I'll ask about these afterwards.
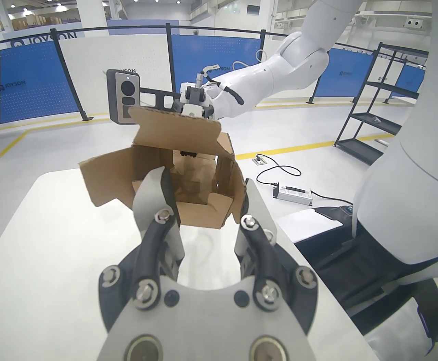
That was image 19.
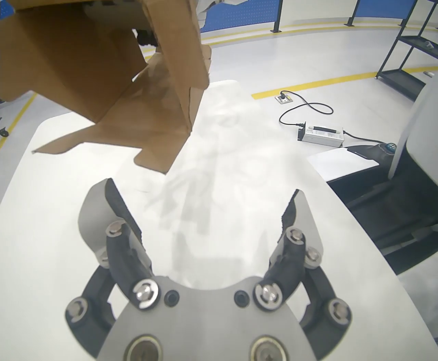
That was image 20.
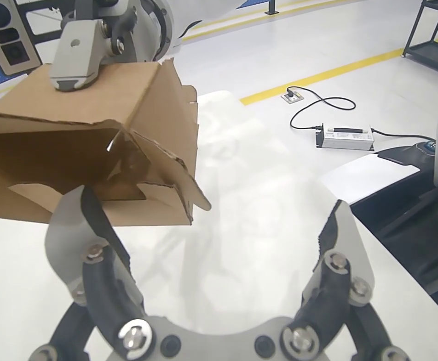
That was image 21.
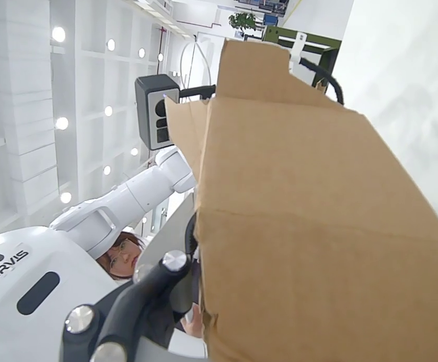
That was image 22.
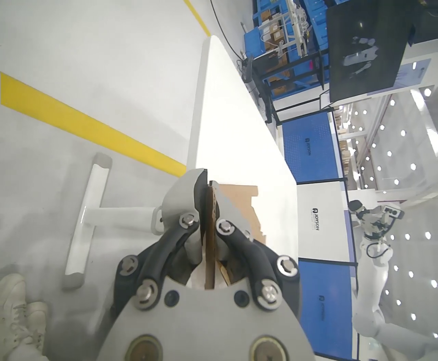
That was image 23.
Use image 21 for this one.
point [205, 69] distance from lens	2.10 metres
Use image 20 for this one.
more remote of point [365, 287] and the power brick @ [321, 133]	The power brick @ [321, 133]
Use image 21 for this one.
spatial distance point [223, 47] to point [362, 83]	1.45 metres
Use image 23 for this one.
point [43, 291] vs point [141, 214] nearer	Point [141, 214]
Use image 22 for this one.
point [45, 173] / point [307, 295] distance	5.51 metres
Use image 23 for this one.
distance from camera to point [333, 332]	2.39 metres
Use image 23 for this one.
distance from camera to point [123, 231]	0.68 metres
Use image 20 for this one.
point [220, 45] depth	2.35 metres
